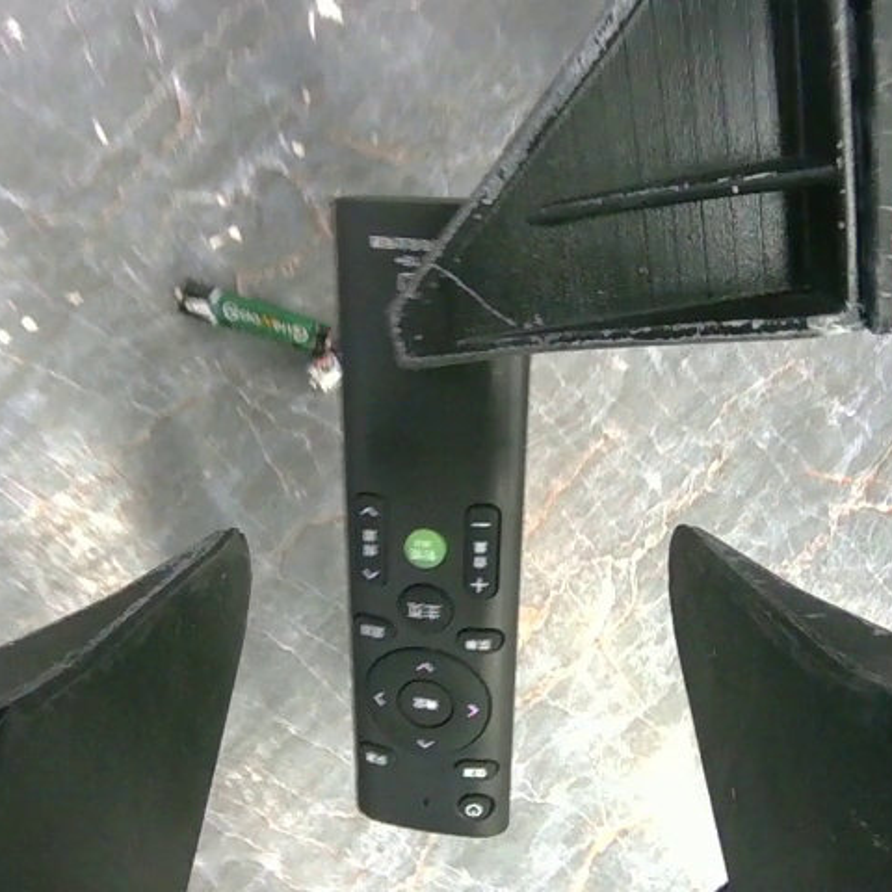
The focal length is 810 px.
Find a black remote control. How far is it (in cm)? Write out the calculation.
Location: (435, 419)
Opposite edges: (348, 519), (521, 514)
Span in the image = √((521 − 348)² + (519 − 514)²) = 173 px
Real span ≈ 3.7 cm
Distance = focal length × real span ÷ span in the image = 810 × 3.7 ÷ 173 = 17.3 cm
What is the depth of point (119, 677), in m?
0.09
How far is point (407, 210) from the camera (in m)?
0.15
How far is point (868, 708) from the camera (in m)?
0.08
